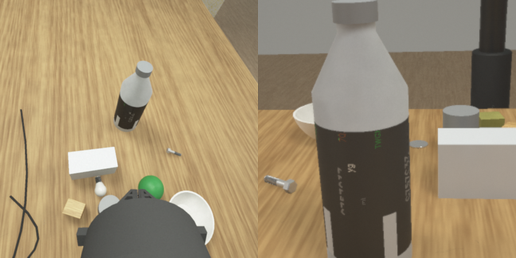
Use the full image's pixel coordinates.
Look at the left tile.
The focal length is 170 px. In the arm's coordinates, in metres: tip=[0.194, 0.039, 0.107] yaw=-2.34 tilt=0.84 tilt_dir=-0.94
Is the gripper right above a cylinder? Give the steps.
Cylinder: at (107, 203)
Where the gripper would land if lowered straight down: (113, 206)
Offset right in the picture ≈ -0.013 m
Offset up in the picture ≈ 0.007 m
Picture right, in the arm's axes = (cos(yaw), sin(yaw)) = (cos(-2.34), sin(-2.34)) = (-0.696, -0.718)
Picture up, in the arm's axes = (-sin(yaw), cos(yaw)) = (0.718, -0.696)
Move = offset right × picture right + offset up × picture up = -0.013 × (-0.696, -0.718) + 0.007 × (0.718, -0.696) = (0.014, 0.004) m
Goal = tip + move = (0.194, 0.039) + (0.014, 0.004) = (0.208, 0.043) m
Length of the move = √(0.014² + 0.004²) = 0.015 m
Lined up (within 0.02 m)? 0.015 < 0.02, so yes
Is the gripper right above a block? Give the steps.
Block: at (74, 208)
Where the gripper would land if lowered straight down: (113, 206)
Offset right in the picture ≈ -0.073 m
Offset up in the picture ≈ -0.002 m
Picture right, in the arm's axes = (cos(yaw), sin(yaw)) = (cos(-2.34), sin(-2.34)) = (-0.696, -0.718)
Picture up, in the arm's axes = (-sin(yaw), cos(yaw)) = (0.718, -0.696)
Move = offset right × picture right + offset up × picture up = -0.073 × (-0.696, -0.718) + (-0.002) × (0.718, -0.696) = (0.049, 0.054) m
Goal = tip + move = (0.194, 0.039) + (0.049, 0.054) = (0.243, 0.093) m
Length of the move = √(0.049² + 0.054²) = 0.073 m
Lined up (within 0.02 m)? 0.073 ≥ 0.02, so no
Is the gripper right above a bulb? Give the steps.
Bulb: at (99, 187)
Where the gripper would land if lowered straight down: (113, 206)
Offset right in the picture ≈ -0.028 m
Offset up in the picture ≈ 0.039 m
Picture right, in the arm's axes = (cos(yaw), sin(yaw)) = (cos(-2.34), sin(-2.34)) = (-0.696, -0.718)
Picture up, in the arm's axes = (-sin(yaw), cos(yaw)) = (0.718, -0.696)
Move = offset right × picture right + offset up × picture up = -0.028 × (-0.696, -0.718) + 0.039 × (0.718, -0.696) = (0.047, -0.007) m
Goal = tip + move = (0.194, 0.039) + (0.047, -0.007) = (0.241, 0.032) m
Length of the move = √(0.047² + (-0.007)²) = 0.048 m
Lined up (within 0.02 m)? 0.048 ≥ 0.02, so no
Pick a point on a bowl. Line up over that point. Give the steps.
Bowl: at (196, 210)
Where the gripper would land if lowered straight down: (113, 206)
Offset right in the picture ≈ 0.195 m
Offset up in the picture ≈ -0.005 m
Picture right, in the arm's axes = (cos(yaw), sin(yaw)) = (cos(-2.34), sin(-2.34)) = (-0.696, -0.718)
Picture up, in the arm's axes = (-sin(yaw), cos(yaw)) = (0.718, -0.696)
Move = offset right × picture right + offset up × picture up = 0.195 × (-0.696, -0.718) + (-0.005) × (0.718, -0.696) = (-0.139, -0.137) m
Goal = tip + move = (0.194, 0.039) + (-0.139, -0.137) = (0.055, -0.098) m
Length of the move = √((-0.139)² + (-0.137)²) = 0.195 m
Already lined up (within 0.02 m)? 0.195 ≥ 0.02, so no
